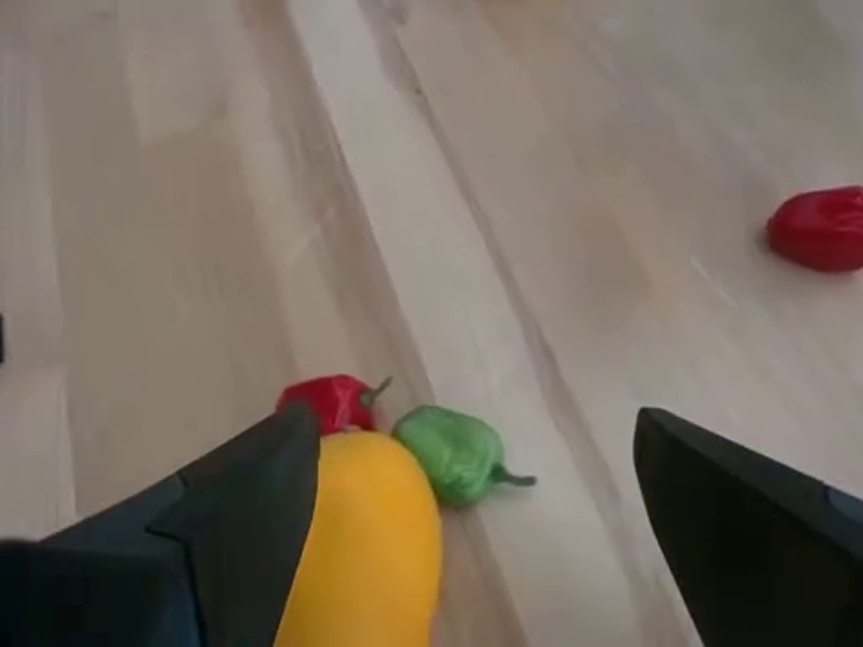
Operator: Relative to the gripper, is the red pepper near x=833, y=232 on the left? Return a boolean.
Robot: False
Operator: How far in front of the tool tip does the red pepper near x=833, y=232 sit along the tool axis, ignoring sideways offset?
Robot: 10.9 cm.
